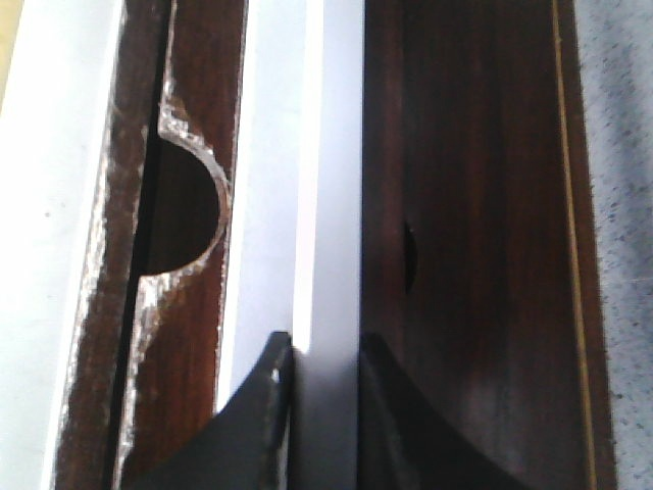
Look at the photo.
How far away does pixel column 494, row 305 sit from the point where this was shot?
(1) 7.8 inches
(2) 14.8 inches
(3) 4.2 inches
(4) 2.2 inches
1
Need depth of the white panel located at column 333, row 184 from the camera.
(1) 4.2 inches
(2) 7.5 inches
1
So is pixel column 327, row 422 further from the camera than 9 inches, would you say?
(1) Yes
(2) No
2
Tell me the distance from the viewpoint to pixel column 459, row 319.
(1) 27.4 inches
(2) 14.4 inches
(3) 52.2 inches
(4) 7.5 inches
4
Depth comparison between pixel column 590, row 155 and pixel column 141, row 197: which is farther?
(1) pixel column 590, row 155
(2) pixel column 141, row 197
1
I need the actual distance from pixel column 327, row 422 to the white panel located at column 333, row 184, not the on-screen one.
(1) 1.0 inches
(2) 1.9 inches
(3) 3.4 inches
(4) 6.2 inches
2
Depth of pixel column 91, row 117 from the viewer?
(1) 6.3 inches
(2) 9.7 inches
1
